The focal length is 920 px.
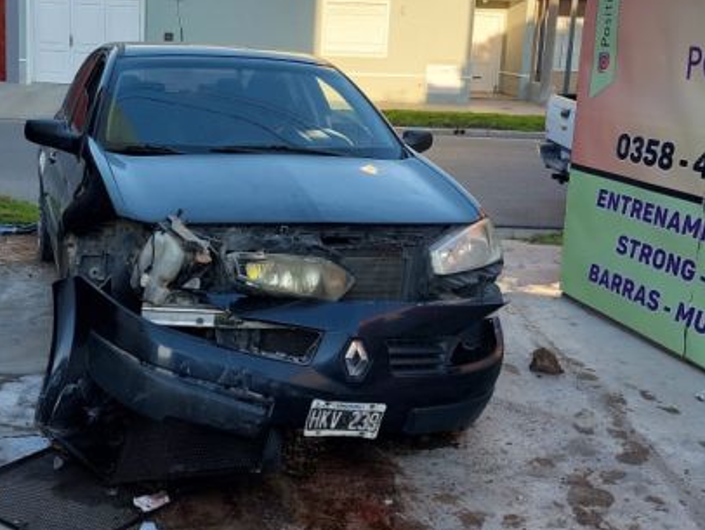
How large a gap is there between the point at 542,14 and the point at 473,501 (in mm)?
22699

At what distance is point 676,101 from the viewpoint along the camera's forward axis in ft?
18.2

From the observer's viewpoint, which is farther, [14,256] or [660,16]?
[14,256]

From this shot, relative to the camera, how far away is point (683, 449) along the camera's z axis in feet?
14.7

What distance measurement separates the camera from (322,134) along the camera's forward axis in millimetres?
4635

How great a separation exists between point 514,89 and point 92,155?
23770 mm

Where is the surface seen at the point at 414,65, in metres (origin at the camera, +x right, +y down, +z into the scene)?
(1.50, -4.92, 22.61)

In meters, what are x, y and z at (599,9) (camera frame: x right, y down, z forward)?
(1.63, -1.70, 6.20)

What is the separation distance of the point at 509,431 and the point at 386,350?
1264 millimetres

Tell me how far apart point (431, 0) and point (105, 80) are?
18744mm

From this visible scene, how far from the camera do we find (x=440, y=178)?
13.9 feet

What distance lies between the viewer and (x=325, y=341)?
3.34m

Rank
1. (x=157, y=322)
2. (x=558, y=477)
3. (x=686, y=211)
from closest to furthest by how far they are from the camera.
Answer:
1. (x=157, y=322)
2. (x=558, y=477)
3. (x=686, y=211)

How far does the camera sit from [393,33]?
882 inches

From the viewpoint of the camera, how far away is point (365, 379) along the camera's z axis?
3.39 m

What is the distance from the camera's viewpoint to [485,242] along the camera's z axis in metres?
3.78

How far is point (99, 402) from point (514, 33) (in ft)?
80.6

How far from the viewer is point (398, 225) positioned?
11.6ft

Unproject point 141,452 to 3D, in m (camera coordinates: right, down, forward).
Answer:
(-0.80, 0.70, 3.46)

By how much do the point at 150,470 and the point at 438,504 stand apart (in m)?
1.14

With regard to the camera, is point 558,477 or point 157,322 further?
point 558,477

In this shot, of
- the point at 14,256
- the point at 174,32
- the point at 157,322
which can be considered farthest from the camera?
the point at 174,32

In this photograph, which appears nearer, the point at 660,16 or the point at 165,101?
the point at 165,101
